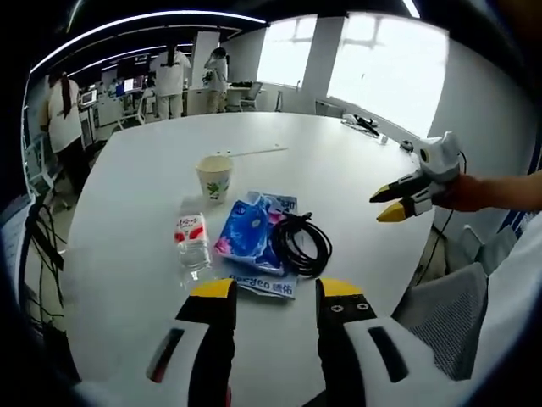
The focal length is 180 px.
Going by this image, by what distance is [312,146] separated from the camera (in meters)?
0.713

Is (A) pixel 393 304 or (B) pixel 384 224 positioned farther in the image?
(B) pixel 384 224

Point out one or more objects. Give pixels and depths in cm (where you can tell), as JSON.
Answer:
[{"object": "thin white strip", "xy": [251, 153], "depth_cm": 56.2}, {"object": "white table", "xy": [355, 170], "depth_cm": 61.4}, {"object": "coiled black cable", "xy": [298, 243]}, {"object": "grey chair", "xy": [445, 319]}, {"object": "paper cup", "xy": [214, 176], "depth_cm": 30.4}, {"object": "small clear bottle", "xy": [192, 242]}]

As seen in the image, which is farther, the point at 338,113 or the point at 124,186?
the point at 338,113

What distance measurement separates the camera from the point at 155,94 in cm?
181.3

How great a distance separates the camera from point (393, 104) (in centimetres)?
179.6

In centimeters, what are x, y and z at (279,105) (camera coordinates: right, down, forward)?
(4.2, -181.6, 302.7)

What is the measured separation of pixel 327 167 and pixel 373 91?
2.360 m

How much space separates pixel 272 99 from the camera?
3474 mm

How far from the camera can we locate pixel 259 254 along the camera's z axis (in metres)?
0.228

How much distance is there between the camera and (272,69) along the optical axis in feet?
10.879

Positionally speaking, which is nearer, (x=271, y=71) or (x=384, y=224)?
(x=384, y=224)

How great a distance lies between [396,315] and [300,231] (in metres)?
0.245

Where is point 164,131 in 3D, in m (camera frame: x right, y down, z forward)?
(-0.504, -0.319, 0.643)

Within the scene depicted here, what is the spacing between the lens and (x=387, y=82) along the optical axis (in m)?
1.715

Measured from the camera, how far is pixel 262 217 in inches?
11.52

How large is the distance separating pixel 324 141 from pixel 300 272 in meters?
0.721

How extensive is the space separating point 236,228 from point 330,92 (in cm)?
307.0
